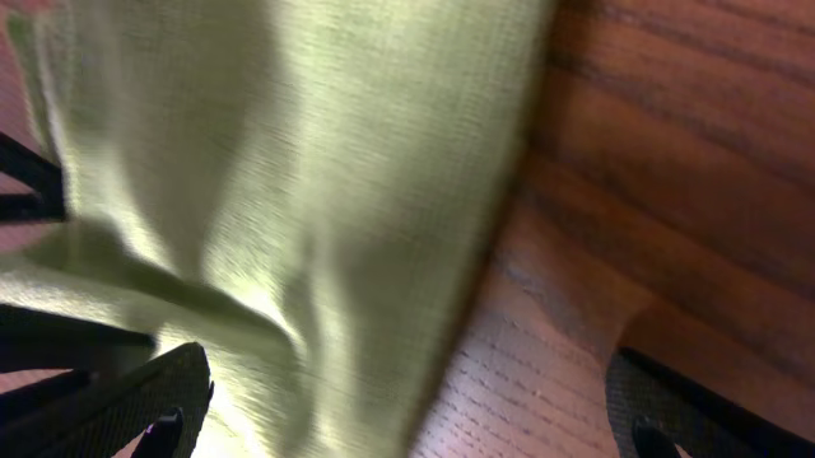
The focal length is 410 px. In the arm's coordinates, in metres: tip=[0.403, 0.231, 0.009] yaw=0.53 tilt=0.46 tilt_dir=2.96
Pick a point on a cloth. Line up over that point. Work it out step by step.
Cloth: at (282, 134)
Where the gripper would land: (427, 347)
Offset right in the picture ≈ -0.044 m
Offset up in the picture ≈ 0.058 m
Picture right, in the arm's axes = (cos(yaw), sin(yaw)) = (cos(0.53), sin(0.53)) = (0.863, 0.506)
Picture up, in the arm's axes = (-sin(yaw), cos(yaw)) = (-0.506, 0.863)
Move = offset right × picture right + offset up × picture up = -0.044 × (0.863, 0.506) + 0.058 × (-0.506, 0.863) = (-0.067, 0.028) m
New position = tip + move = (0.403, 0.231) + (-0.067, 0.028) = (0.336, 0.259) m
Distance to move = √((-0.067)² + 0.028²) = 0.073 m
Lined up before the move (within 0.02 m)? 0.073 ≥ 0.02, so no
